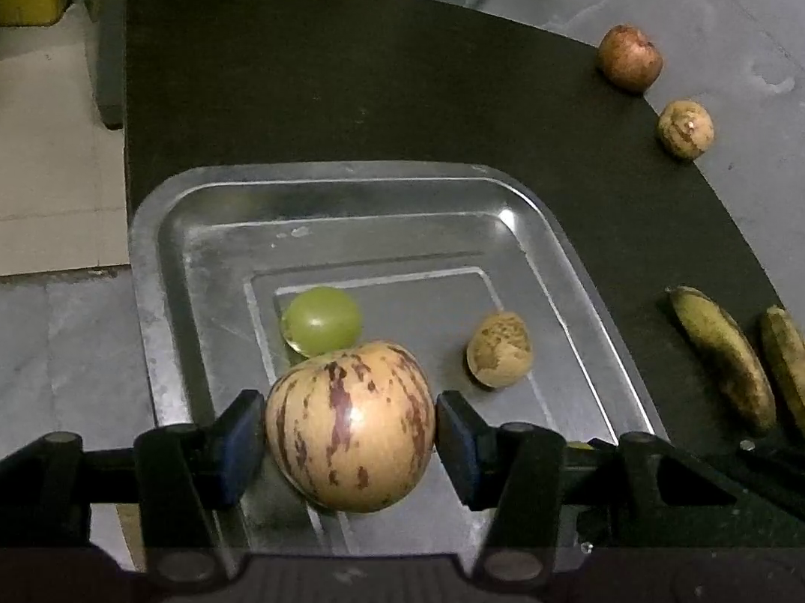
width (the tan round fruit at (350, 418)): 4.4 centimeters
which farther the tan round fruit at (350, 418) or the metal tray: the metal tray
